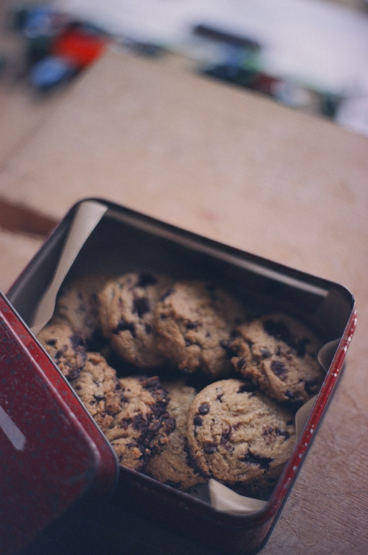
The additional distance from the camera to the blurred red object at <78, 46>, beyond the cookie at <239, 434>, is 38.3 centimeters.
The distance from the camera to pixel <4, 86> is 74.6 centimeters.
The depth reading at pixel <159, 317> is 39.0 centimeters.
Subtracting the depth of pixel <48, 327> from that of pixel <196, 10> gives 45.8 centimeters.
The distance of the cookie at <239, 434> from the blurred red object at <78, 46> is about 54.9 centimeters.
